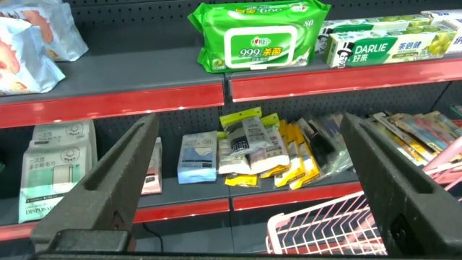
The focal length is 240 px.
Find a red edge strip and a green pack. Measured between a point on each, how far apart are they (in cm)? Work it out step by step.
Red edge strip: pixel (400, 74), depth ≈ 43.0 cm
Green pack: pixel (366, 48), depth ≈ 39.5 cm
Difference in the image plane ≈ 9.2 cm
Depth difference = 43.0 − 39.5 = 3.5 cm
Straight-line distance = √(difference in the image plane² + depth difference²) = √(9.2² + 3.5²) = 9.8 cm
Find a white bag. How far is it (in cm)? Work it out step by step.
Pixel: (31, 74)
Edges: (32, 26), (32, 92)
Size in the image = 92 − 26 = 66 px
Real size ≈ 10.4 cm
Distance from the camera = focal length × real size / size in the image = 240 × 10.4 / 66 = 37.8 cm
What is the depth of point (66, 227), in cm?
6.5
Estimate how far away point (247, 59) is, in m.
0.390
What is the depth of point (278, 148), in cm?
73.0
